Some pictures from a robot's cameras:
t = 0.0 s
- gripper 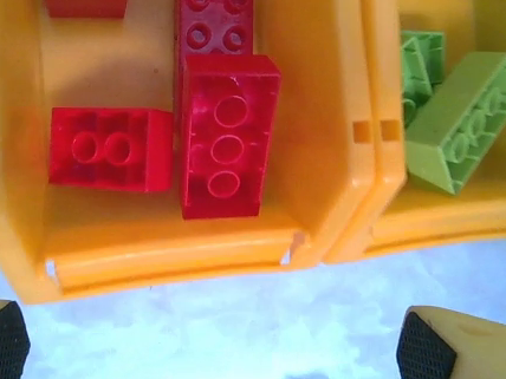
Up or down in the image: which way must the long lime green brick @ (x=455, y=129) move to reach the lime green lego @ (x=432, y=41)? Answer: up
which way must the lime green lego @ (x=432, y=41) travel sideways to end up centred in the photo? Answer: left
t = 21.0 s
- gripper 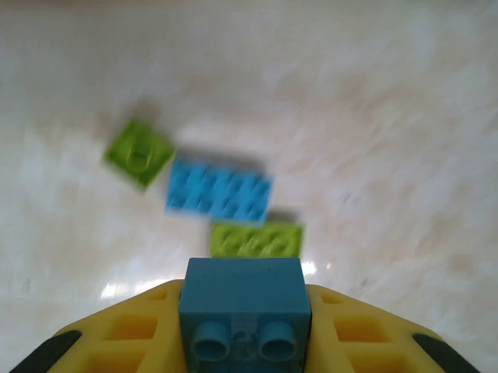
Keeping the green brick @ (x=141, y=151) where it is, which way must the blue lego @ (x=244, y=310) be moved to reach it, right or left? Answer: left
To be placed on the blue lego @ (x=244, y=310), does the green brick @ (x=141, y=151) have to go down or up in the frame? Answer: down
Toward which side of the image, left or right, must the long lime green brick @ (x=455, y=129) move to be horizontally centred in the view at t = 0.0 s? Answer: left
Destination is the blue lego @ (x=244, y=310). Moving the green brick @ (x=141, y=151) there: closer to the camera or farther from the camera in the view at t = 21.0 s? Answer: closer
